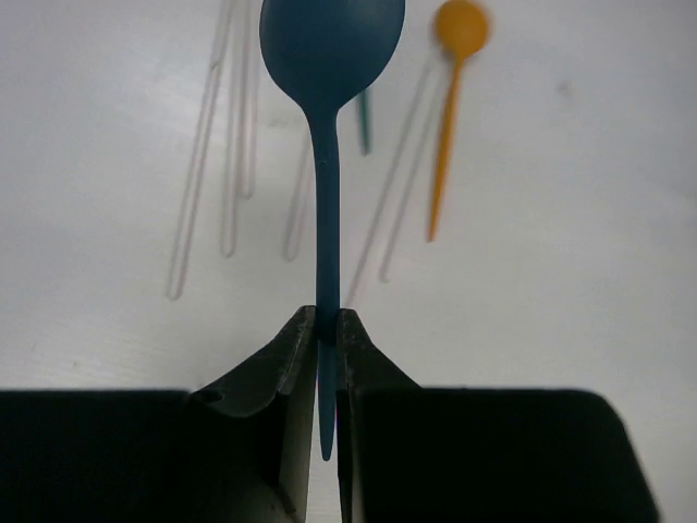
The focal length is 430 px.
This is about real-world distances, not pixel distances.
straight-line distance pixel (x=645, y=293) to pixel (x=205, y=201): 385 mm
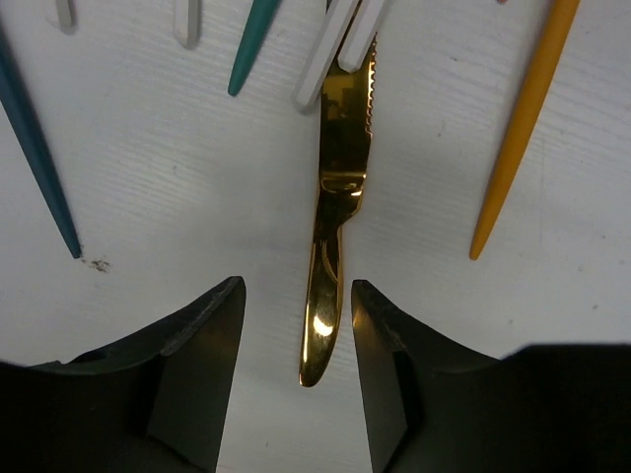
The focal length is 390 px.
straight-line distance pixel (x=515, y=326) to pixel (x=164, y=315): 171 mm
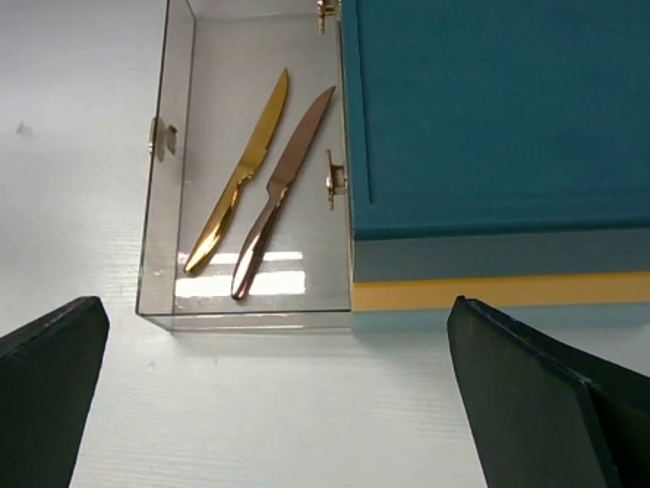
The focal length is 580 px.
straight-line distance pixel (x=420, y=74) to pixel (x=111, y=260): 332 mm
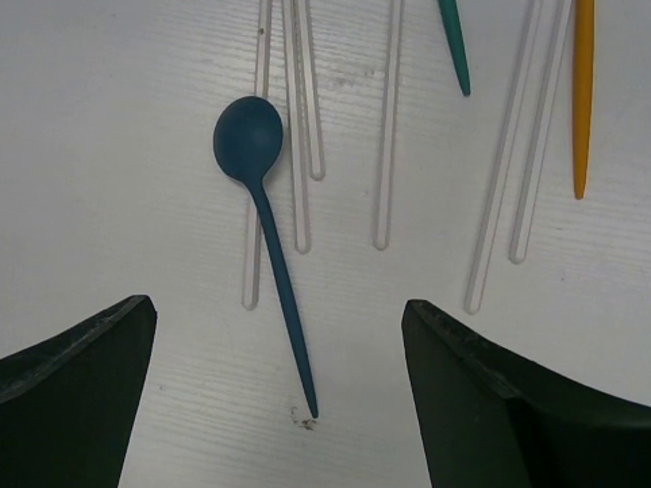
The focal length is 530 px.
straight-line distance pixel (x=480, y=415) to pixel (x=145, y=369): 93 mm
